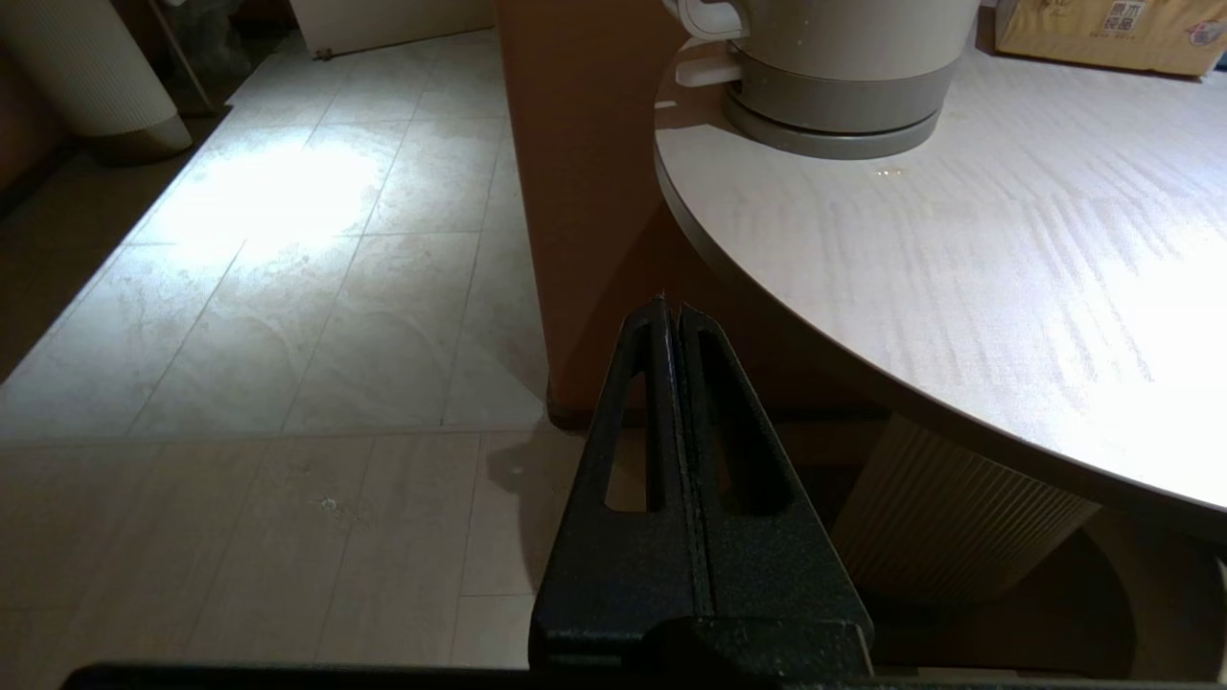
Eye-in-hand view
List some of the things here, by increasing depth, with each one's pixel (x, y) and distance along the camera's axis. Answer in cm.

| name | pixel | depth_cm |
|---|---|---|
| gray electric kettle | [833, 79] | 34.3 |
| white cylindrical bin | [81, 55] | 144.3 |

